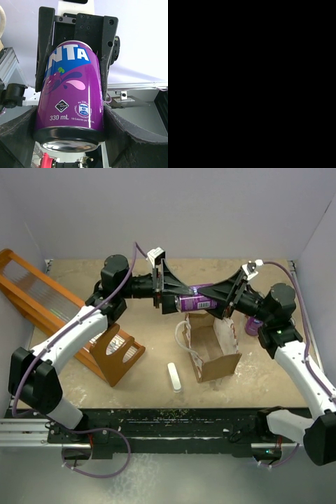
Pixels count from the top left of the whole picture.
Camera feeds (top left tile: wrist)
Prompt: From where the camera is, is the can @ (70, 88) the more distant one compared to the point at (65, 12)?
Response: no

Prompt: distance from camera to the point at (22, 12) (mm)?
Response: 577

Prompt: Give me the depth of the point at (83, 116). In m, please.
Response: 0.103

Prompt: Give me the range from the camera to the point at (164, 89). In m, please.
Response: 0.902

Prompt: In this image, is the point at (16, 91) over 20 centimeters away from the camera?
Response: yes

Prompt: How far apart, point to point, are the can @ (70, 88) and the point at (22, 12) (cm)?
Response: 61.3

